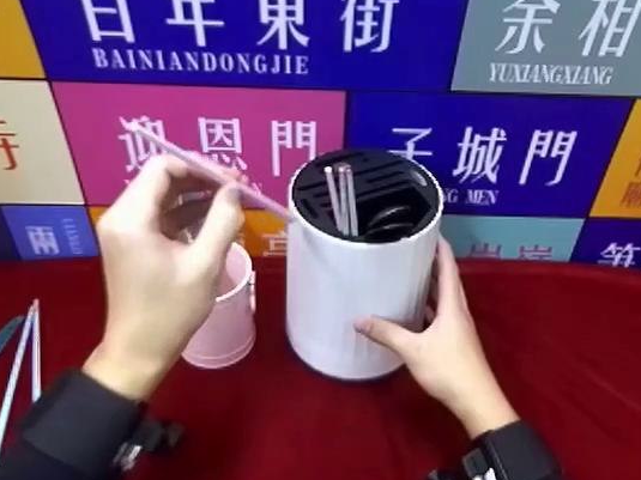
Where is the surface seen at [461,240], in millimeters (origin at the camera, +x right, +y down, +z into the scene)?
(183, 1, 813)

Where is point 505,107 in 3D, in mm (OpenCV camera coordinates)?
(201, -144, 684)

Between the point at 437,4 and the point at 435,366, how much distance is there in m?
0.338

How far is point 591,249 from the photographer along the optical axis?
818 millimetres

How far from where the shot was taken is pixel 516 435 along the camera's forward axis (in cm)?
52.9

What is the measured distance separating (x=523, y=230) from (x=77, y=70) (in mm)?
550

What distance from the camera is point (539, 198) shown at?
0.766 meters

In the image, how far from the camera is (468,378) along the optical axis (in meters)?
0.565

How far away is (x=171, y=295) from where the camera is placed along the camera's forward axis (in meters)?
0.415

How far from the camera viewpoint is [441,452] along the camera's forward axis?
0.630m

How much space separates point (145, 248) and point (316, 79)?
0.323 meters

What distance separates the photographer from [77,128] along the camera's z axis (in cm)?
70.4

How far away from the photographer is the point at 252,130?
0.705 meters

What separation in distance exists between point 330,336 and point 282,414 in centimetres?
10.3

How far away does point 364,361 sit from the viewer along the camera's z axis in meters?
0.656

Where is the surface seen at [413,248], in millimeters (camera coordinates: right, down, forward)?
(85, 8, 572)
